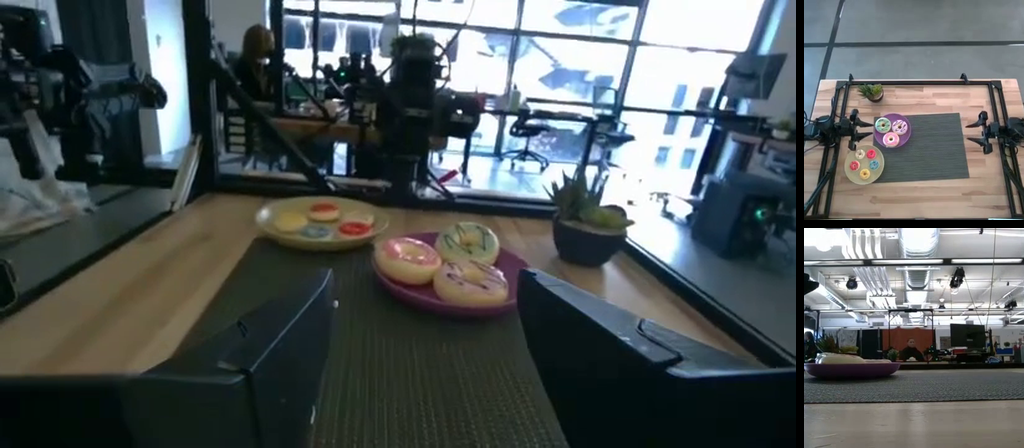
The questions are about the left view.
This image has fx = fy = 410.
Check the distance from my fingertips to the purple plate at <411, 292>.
~338 millimeters.
